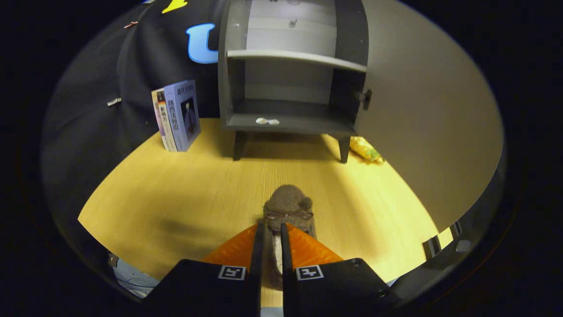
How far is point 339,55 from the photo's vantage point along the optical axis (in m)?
0.442

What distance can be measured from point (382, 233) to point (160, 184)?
0.545m

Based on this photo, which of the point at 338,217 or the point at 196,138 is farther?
the point at 196,138

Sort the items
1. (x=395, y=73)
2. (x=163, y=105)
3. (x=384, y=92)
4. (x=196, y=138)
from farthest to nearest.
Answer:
(x=196, y=138), (x=163, y=105), (x=384, y=92), (x=395, y=73)

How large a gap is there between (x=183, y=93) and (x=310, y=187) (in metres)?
0.509

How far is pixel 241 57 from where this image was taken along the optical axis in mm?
294

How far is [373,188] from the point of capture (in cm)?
36.3

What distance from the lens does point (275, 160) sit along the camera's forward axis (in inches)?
18.02

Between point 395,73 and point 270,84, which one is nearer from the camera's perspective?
point 395,73

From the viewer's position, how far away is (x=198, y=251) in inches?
8.13

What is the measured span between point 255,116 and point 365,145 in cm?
34.9

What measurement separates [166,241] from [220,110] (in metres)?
0.355

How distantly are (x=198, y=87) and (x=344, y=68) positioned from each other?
0.679m

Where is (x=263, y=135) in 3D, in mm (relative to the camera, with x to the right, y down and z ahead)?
(-66, -99, 594)

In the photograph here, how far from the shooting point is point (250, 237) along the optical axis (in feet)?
0.366

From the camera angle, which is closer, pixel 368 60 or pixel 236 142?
pixel 368 60

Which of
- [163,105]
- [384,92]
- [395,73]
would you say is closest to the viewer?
[395,73]

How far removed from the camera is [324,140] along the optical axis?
0.578 meters

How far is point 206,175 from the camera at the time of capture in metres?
0.384

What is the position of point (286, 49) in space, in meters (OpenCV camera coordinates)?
(0.024, -0.467, 0.467)

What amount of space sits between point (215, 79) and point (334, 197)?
761 mm

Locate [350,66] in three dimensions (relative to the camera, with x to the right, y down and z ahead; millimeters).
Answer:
(172, -256, 301)

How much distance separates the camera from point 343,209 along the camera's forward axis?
309 millimetres
